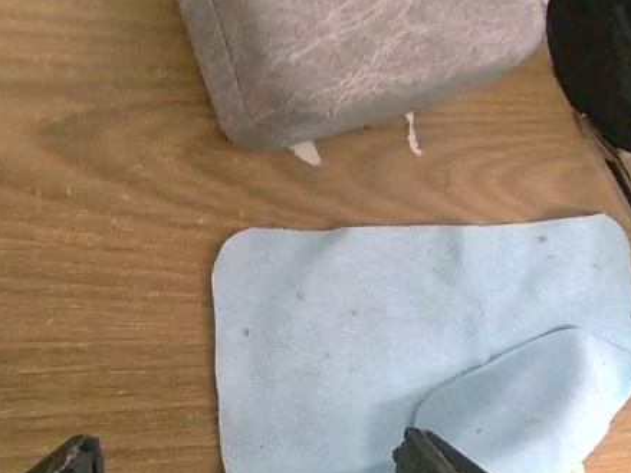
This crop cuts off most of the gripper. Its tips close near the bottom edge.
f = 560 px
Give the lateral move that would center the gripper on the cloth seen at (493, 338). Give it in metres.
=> For the cloth seen at (493, 338): 0.064 metres to the right.
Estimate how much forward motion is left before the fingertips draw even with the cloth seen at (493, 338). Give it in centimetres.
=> About 5.4 centimetres along the axis.
